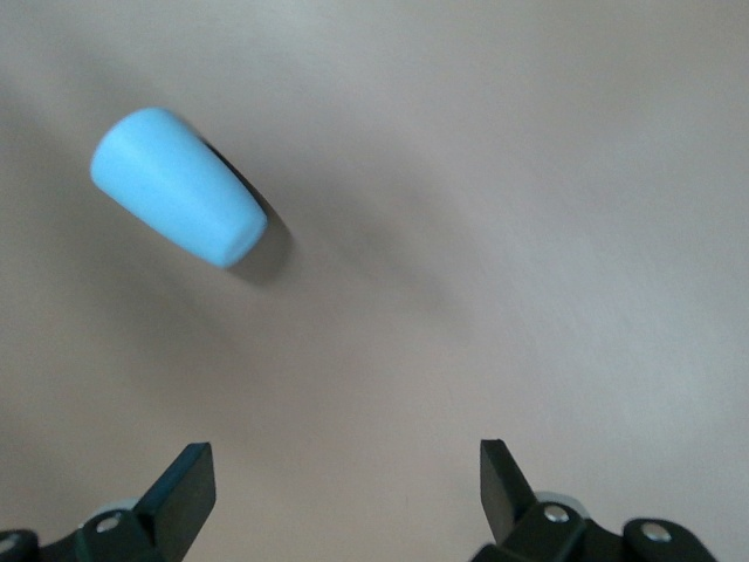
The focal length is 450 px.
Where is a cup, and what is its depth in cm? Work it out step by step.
Pixel: (179, 201)
Endpoints: (151, 227), (211, 150)
Apparent size = sqrt((211 - 151)**2 + (227 - 150)**2) = 98 px
Real size ~ 7.0 cm
Depth = focal length * real size / apparent size = 450 * 7.0 / 98 = 32.1 cm
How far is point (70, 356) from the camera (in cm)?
40.9
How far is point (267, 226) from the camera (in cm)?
35.8
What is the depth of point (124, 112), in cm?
36.7
